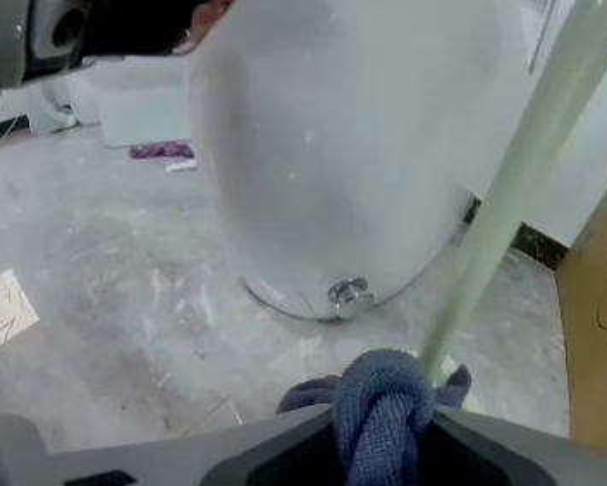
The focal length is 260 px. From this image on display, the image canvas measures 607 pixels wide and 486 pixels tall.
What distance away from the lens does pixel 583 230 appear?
45.7 centimetres

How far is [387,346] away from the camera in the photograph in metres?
0.315

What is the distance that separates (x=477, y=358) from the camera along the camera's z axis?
0.297 meters

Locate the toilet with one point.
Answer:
(348, 95)

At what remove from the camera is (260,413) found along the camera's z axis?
0.773 feet

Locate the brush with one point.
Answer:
(530, 153)

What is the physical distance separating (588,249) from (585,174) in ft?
0.820

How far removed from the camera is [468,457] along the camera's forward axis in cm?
4.9

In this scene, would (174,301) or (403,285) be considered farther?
(403,285)

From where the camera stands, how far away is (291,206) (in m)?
0.236

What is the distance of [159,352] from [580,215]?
1.002 metres

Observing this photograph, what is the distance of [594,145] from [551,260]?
38.1cm

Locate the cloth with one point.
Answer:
(372, 445)

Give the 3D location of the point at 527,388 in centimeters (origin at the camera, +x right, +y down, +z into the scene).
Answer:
(31.0, 21.1, 24.3)

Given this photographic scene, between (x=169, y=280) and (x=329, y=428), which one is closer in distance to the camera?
(x=329, y=428)

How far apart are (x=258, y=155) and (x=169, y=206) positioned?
46.3 centimetres

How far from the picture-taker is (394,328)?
13.47 inches

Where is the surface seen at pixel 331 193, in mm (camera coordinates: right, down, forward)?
(22, -43, 224)

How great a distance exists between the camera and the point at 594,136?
15.94 inches

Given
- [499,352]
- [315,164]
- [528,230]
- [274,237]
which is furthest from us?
[528,230]
